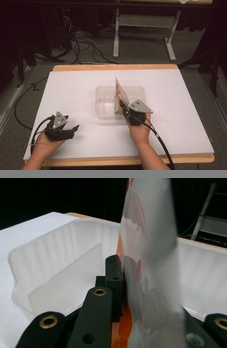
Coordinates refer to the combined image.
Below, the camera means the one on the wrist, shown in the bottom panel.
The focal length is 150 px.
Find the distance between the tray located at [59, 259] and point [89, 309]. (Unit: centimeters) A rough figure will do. 16
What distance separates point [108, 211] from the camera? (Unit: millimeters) 1470
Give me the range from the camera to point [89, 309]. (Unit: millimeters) 61
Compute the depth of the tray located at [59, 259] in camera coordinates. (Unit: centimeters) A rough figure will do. 21
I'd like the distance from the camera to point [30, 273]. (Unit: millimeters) 168
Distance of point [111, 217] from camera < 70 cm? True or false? false
